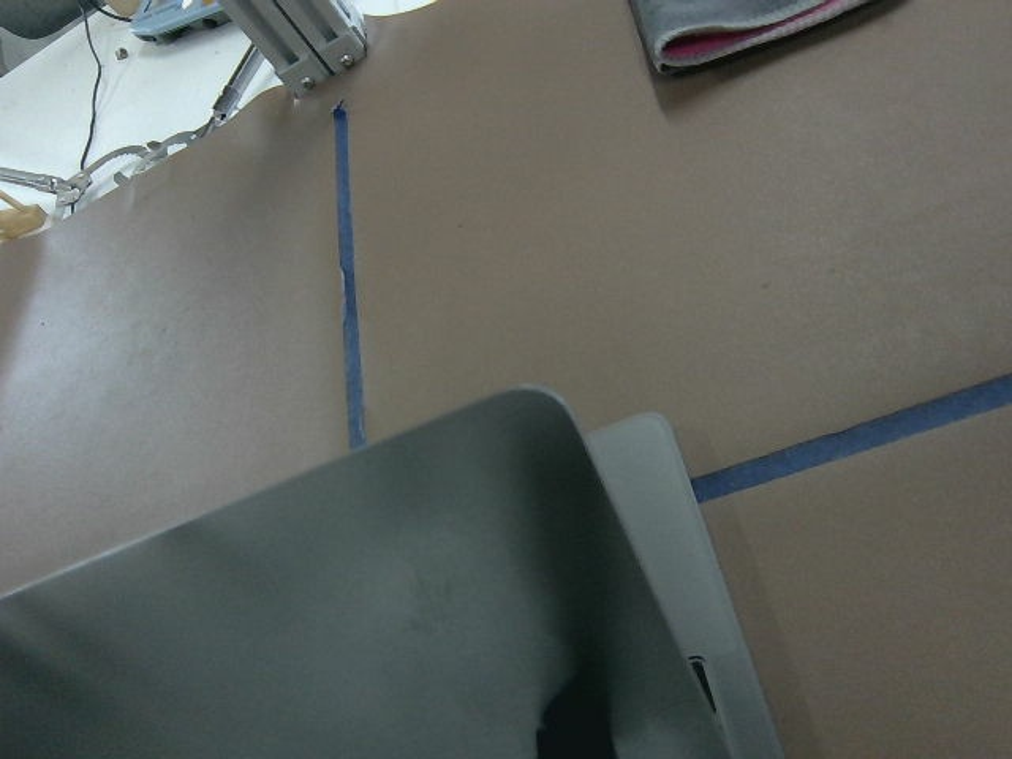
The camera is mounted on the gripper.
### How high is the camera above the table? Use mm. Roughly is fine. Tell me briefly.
It's 268 mm up.

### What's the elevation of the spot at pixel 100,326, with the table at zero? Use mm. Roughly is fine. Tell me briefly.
It's 0 mm up.

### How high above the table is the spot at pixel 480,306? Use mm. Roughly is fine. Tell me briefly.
It's 0 mm up.

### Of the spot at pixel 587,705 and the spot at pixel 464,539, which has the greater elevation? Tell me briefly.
The spot at pixel 464,539 is higher.

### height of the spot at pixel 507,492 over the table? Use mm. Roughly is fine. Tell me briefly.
It's 149 mm up.

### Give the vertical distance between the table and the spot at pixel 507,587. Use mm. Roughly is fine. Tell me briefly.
It's 132 mm up.

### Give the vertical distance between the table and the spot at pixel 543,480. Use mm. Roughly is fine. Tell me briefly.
It's 149 mm up.

